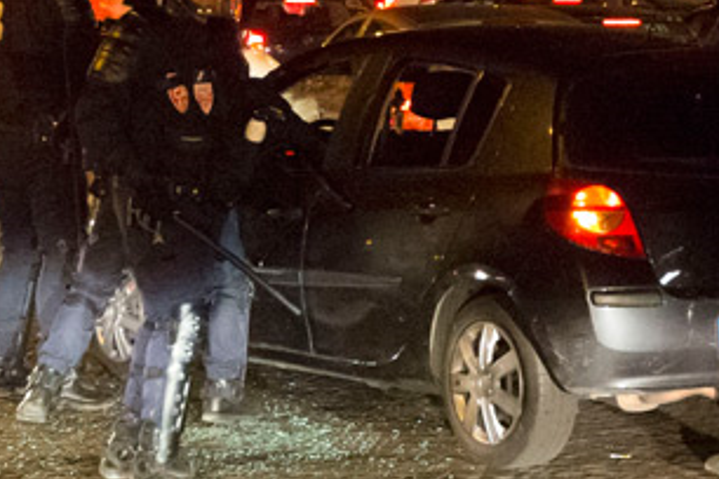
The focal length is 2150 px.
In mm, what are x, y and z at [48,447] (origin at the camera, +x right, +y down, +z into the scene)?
(-1136, 758, 7864)

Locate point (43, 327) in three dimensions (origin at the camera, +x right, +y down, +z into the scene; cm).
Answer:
(-127, 36, 867)

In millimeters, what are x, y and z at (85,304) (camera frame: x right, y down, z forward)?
(-1037, 245, 8147)

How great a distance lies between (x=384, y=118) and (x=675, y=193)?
1254mm

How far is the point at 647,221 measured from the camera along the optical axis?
711cm

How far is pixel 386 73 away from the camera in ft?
26.2

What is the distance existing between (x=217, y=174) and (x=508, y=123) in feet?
3.38

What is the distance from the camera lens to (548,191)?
23.5ft

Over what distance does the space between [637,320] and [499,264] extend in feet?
1.66

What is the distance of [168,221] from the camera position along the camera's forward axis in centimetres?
700

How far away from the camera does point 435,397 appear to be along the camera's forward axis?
8.76 metres

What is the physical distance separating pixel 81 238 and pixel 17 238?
0.25 metres

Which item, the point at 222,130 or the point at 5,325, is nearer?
the point at 222,130

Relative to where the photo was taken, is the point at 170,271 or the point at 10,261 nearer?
the point at 170,271

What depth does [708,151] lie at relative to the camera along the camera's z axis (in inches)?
291

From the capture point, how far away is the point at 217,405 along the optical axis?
27.0 feet

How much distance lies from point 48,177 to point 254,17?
47.1ft

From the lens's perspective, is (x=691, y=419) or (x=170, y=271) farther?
(x=691, y=419)

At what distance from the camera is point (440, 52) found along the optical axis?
7.81 m

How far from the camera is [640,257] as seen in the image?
23.3 feet

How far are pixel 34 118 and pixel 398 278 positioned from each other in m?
1.67
